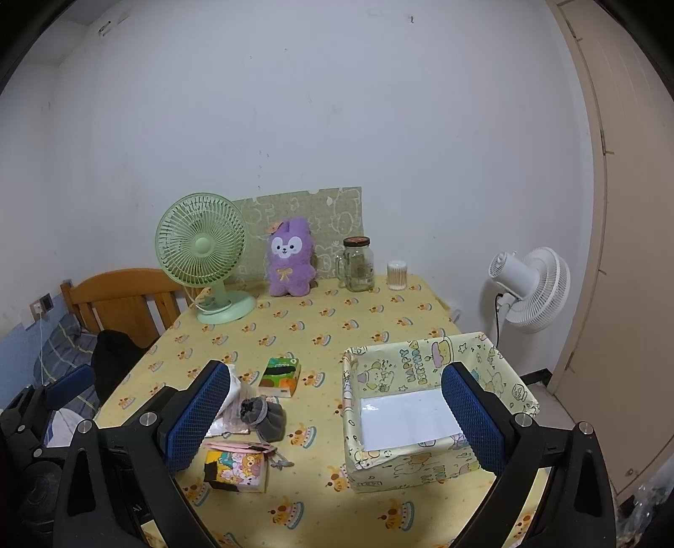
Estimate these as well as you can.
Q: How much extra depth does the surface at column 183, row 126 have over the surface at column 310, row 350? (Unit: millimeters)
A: approx. 124 millimeters
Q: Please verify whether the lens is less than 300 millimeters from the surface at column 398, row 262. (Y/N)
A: N
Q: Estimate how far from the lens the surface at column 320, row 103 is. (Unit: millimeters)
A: approx. 611 millimeters
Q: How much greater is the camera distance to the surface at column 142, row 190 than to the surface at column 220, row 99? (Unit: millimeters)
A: approx. 96 millimeters
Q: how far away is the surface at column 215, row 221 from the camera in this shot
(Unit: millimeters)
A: approx. 506 millimeters
